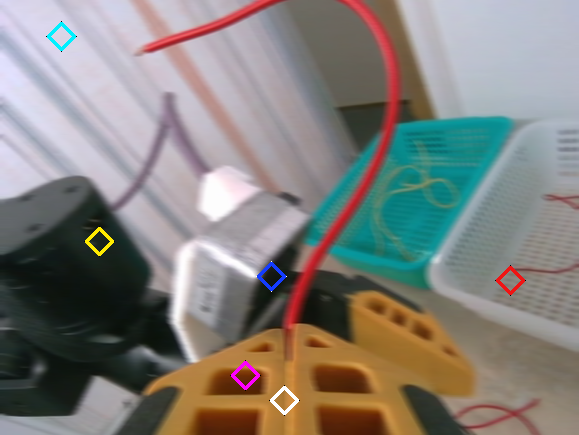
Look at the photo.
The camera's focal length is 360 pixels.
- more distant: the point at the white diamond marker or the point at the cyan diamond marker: the point at the cyan diamond marker
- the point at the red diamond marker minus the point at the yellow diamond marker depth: 34 centimeters
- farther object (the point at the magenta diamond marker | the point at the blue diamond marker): the point at the blue diamond marker
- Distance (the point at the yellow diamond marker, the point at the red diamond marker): 53 centimeters
